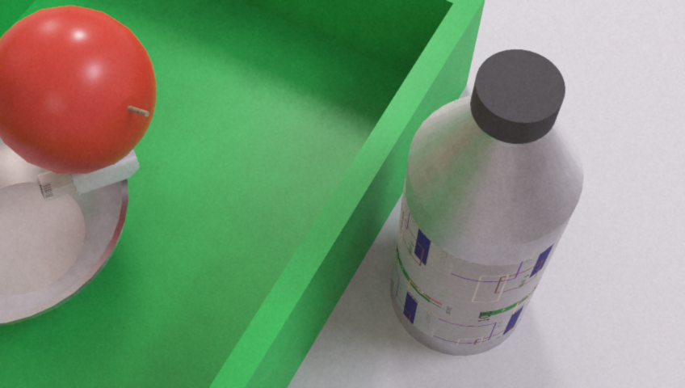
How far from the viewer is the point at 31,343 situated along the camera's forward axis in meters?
0.441

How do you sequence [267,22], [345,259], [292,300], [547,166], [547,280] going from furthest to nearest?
[267,22]
[547,280]
[345,259]
[292,300]
[547,166]

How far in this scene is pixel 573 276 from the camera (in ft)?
1.523

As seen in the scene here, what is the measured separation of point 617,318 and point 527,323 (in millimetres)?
45

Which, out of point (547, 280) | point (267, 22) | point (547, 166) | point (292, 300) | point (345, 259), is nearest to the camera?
point (547, 166)

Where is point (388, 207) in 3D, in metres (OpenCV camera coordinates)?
(0.024, 0.007, 0.468)

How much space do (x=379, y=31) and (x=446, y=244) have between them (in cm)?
18.7

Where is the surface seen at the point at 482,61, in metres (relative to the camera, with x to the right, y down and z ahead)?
(0.081, -0.076, 0.529)

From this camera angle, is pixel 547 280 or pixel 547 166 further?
pixel 547 280

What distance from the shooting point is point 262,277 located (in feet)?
1.505

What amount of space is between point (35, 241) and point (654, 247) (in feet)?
1.031

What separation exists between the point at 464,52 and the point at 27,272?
24.5 centimetres

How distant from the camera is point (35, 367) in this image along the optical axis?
1.428 feet

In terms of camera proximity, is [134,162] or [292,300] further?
[134,162]

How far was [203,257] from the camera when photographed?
1.522ft

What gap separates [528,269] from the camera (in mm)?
364

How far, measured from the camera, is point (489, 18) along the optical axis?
544 mm

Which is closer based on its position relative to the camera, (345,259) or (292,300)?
(292,300)

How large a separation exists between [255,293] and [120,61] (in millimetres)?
135

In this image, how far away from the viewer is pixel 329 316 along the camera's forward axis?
0.452 m

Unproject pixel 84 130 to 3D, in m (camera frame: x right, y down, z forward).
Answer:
(-0.107, -0.026, 0.382)

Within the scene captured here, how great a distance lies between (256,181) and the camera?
486mm
